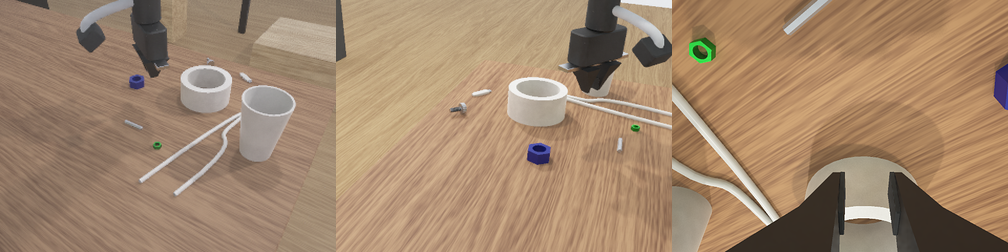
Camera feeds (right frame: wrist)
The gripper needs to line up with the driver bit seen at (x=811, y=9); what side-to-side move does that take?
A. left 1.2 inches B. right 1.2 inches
A. left 1.2 inches
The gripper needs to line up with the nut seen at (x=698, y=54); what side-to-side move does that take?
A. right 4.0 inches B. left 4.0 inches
B. left 4.0 inches
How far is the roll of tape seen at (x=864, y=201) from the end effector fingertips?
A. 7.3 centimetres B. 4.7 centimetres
A. 7.3 centimetres
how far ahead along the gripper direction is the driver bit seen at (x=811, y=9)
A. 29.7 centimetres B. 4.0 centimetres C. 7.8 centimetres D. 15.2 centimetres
C. 7.8 centimetres
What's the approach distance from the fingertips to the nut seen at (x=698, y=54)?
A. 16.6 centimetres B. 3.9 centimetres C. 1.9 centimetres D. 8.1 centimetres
D. 8.1 centimetres
